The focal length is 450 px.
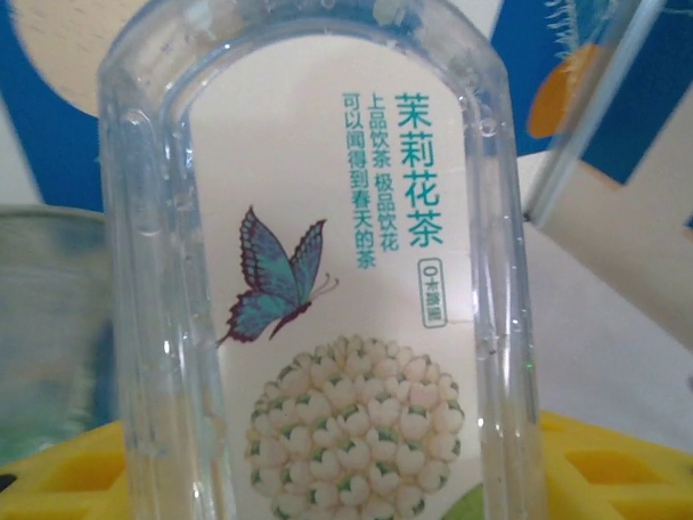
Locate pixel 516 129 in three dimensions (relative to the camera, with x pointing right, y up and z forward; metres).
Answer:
(0.283, 0.217, 0.739)

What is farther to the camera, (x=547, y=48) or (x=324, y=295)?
(x=547, y=48)

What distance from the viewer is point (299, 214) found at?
0.066 meters

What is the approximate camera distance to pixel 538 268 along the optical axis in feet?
2.531

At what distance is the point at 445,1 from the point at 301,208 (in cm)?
54.7

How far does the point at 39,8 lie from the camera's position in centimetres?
33.8

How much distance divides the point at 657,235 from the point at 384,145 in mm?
844

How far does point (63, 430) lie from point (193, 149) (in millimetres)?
225

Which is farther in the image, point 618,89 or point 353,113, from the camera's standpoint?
point 618,89

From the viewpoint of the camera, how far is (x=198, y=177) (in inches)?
2.57

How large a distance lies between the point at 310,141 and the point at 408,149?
0.049 ft

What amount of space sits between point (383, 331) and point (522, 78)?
2.339 ft

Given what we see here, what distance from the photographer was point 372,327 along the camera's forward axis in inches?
2.61

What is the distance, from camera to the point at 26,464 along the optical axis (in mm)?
67

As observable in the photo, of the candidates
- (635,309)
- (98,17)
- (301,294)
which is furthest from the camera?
(635,309)

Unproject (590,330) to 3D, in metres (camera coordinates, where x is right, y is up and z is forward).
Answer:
(0.374, -0.107, 0.680)

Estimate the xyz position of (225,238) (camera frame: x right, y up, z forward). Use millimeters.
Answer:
(-18, 3, 65)

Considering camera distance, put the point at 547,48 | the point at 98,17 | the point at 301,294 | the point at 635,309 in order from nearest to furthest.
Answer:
1. the point at 301,294
2. the point at 98,17
3. the point at 547,48
4. the point at 635,309

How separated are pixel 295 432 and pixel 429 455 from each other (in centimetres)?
2.0

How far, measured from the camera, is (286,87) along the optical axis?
0.219 feet

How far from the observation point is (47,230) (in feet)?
0.987

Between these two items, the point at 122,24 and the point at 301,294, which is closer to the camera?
the point at 301,294

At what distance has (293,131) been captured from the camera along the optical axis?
0.066 m
